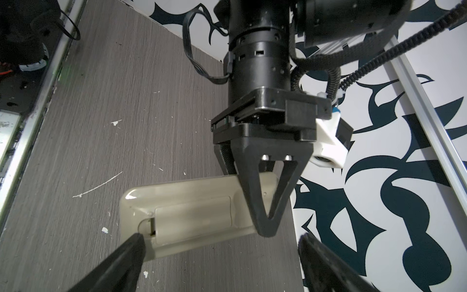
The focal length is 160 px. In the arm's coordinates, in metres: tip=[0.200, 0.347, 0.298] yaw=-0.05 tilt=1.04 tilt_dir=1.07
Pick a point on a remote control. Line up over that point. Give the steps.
Remote control: pixel (182, 202)
Spot straight below the gripper: (194, 238)
Offset right in the picture ≈ -0.012 m
Offset up in the picture ≈ 0.023 m
Picture right, in the arm's axes = (cos(yaw), sin(yaw)) = (cos(-0.05), sin(-0.05)) = (0.999, -0.050)
Picture up, in the arm's axes = (-sin(yaw), cos(yaw)) = (0.050, 0.999)
Move = offset right × picture right + offset up × picture up = -0.012 × (0.999, -0.050) + 0.023 × (0.050, 0.999) = (-0.011, 0.024) m
New position = tip + move = (0.200, 0.347) + (-0.011, 0.024) = (0.189, 0.371) m
Length of the move = √((-0.011)² + 0.024²) = 0.026 m
Lined up already (within 0.02 m)? 0.026 ≥ 0.02, so no
